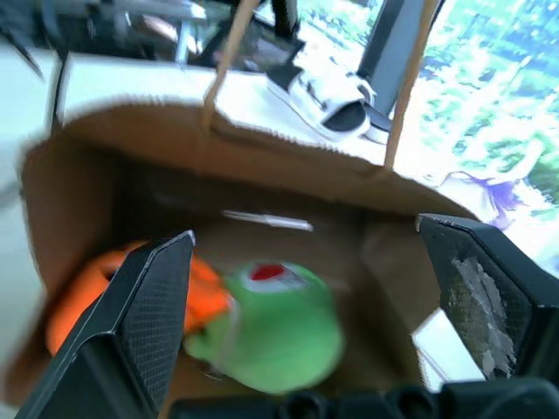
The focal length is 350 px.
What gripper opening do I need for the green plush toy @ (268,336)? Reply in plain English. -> Around 6.6 centimeters across.
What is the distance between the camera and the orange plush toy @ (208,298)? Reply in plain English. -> Its depth is about 18.8 centimeters.
